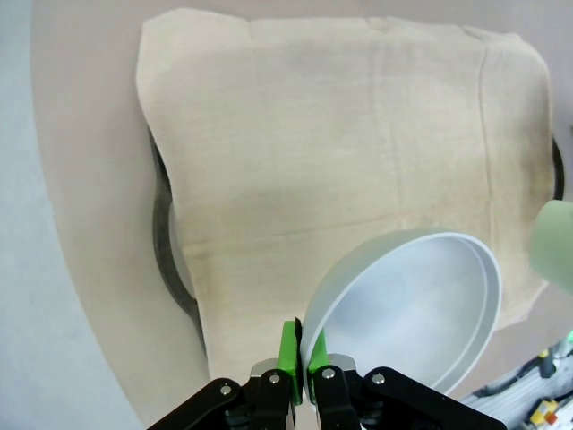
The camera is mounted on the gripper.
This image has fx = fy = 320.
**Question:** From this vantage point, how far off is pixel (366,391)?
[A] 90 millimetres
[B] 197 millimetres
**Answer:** [A]

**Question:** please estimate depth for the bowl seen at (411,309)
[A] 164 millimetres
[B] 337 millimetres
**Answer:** [A]

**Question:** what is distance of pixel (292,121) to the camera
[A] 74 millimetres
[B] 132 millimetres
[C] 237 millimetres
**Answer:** [C]

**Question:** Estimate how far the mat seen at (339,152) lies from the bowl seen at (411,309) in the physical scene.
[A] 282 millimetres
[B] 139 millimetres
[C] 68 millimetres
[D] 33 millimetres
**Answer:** [B]

